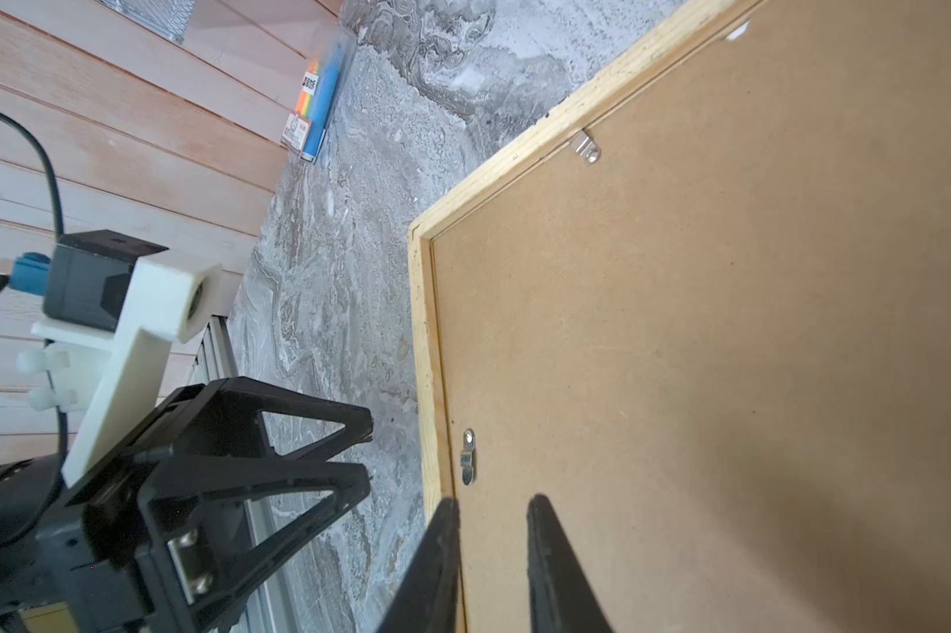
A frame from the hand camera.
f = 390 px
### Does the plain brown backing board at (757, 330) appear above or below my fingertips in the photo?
above

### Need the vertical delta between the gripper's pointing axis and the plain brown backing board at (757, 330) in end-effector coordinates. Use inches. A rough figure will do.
up 1 inch

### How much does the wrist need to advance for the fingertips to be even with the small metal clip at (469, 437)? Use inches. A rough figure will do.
3 inches

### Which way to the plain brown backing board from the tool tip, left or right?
right

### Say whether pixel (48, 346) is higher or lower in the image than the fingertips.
higher

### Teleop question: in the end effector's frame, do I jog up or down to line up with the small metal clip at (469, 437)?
down

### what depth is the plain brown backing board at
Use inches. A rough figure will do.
5 inches

